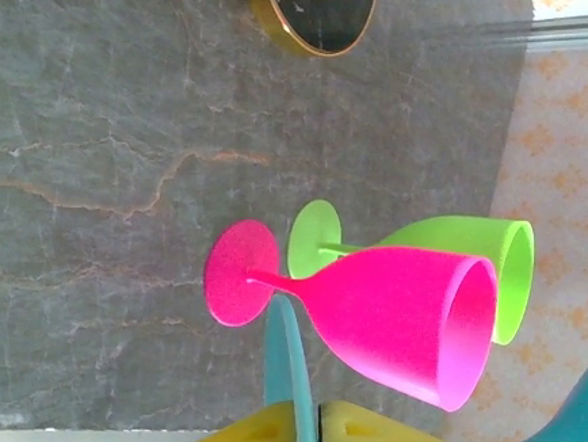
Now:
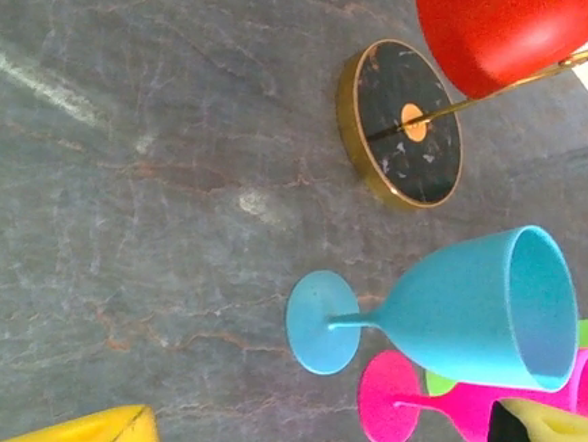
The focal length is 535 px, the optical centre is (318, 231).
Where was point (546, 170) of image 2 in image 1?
[459, 39]
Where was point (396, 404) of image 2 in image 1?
[249, 281]
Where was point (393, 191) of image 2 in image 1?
[285, 28]
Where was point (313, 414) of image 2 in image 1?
[146, 288]
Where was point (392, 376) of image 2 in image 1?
[249, 249]
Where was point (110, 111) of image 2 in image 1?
out of view
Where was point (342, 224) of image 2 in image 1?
[212, 58]
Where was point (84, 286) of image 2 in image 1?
out of view
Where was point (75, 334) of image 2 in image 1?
out of view
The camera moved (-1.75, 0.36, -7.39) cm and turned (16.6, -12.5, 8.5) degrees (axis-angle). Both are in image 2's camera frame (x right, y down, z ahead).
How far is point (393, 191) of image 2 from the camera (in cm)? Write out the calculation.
Same point in image 1: (285, 28)
Lens distortion: small
With the camera's turn undone = (285, 28) rotated by (-16.6, 12.5, -8.5) degrees = (384, 189)
Disparity in x = 384 − 393 = -9 px, too small to triangulate
Depth by eye ≈ 44.7 cm
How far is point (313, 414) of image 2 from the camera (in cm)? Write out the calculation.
Same point in image 1: (146, 288)
Lens distortion: small
With the camera's turn undone = (146, 288) rotated by (-16.6, 12.5, -8.5) degrees = (282, 466)
Disparity in y = 466 − 414 = 52 px
Pixels from centre = 466 − 231 = 235 px
Depth = (focal length × move down − pixels from centre × move ahead) / disparity = (535 × 0.36 − 235 × (-7.39)) / 52 = (192.6 − (-1736.65)) / 52 = 1929.25 / 52 = 37.1 cm
